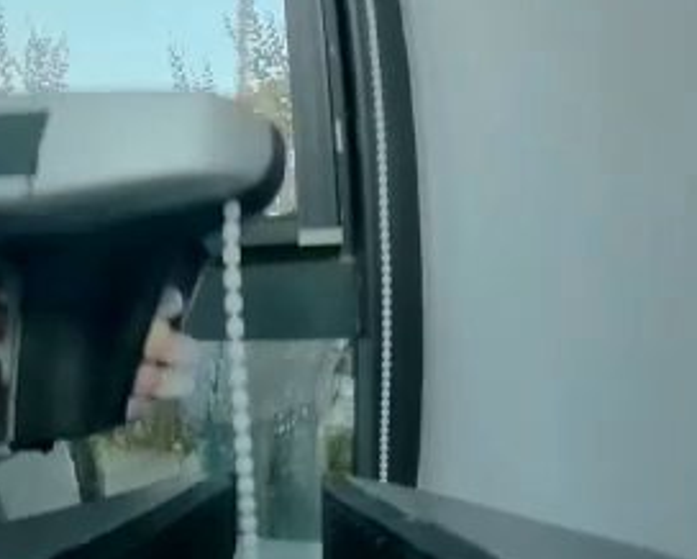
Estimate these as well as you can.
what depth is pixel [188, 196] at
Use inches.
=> 3.9 inches
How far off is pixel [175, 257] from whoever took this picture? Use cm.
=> 11.6 centimeters
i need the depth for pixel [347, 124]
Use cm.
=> 28.4 centimeters
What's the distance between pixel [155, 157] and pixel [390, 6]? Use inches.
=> 8.7 inches
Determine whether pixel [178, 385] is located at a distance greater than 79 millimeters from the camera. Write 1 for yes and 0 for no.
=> 1
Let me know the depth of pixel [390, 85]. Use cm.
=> 23.8 centimeters
